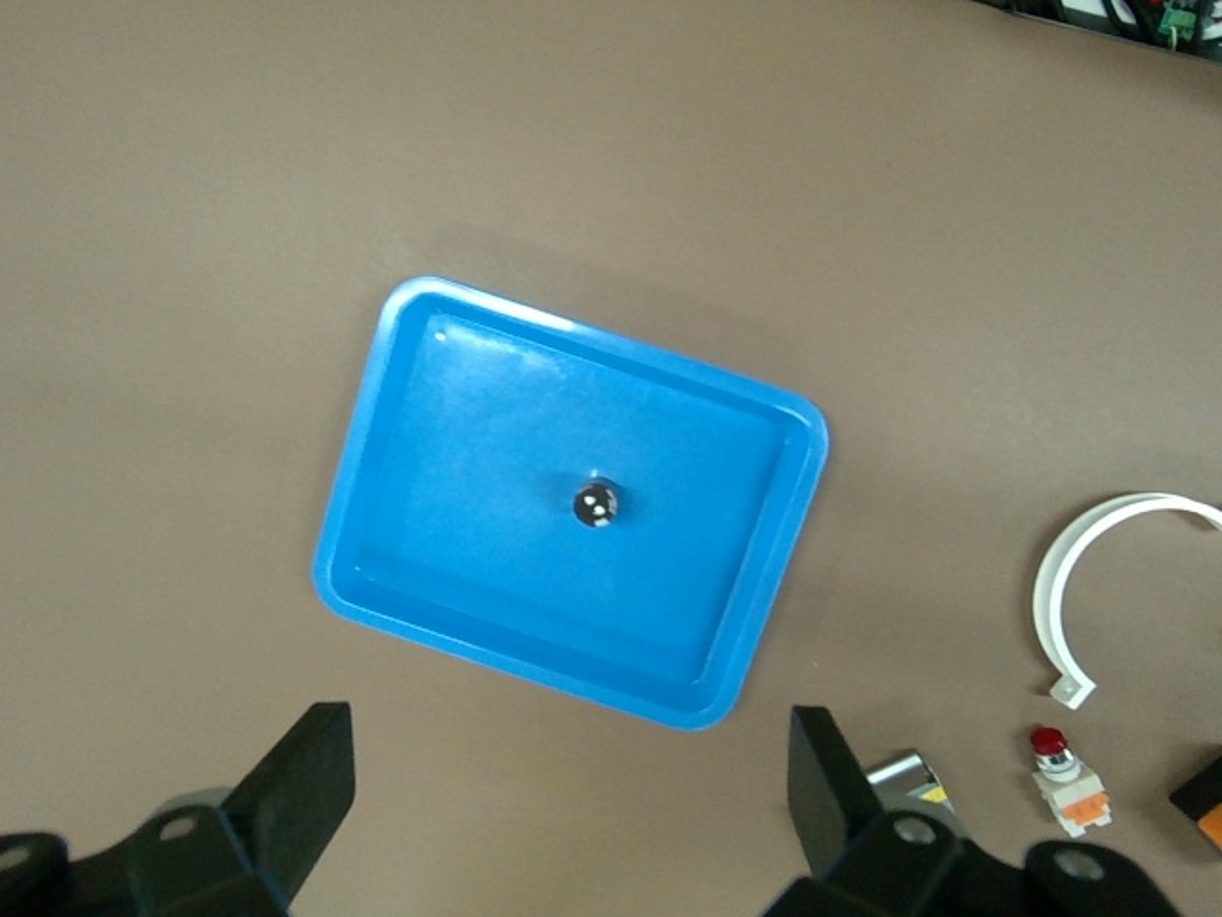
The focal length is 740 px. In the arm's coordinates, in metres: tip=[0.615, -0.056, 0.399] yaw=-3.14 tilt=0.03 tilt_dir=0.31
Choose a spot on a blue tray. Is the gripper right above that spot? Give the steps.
Blue tray: at (569, 501)
Spot straight below the gripper: (616, 506)
Offset right in the image ≈ -0.037 m
Offset up in the image ≈ -0.003 m
Image right, in the arm's axes = (cos(yaw), sin(yaw)) = (cos(-3.14), sin(-3.14)) = (-1.000, -0.002)
Image up, in the arm's axes = (-sin(yaw), cos(yaw)) = (0.002, -1.000)
Move = offset right × image right + offset up × image up = -0.037 × (-1.000, -0.002) + (-0.003) × (0.002, -1.000) = (0.037, 0.003) m
Target = tip + move = (0.615, -0.056) + (0.037, 0.003) = (0.652, -0.053) m
Length of the move = √(0.037² + 0.003²) = 0.037 m
Lined up (within 0.02 m)? 0.037 ≥ 0.02, so no
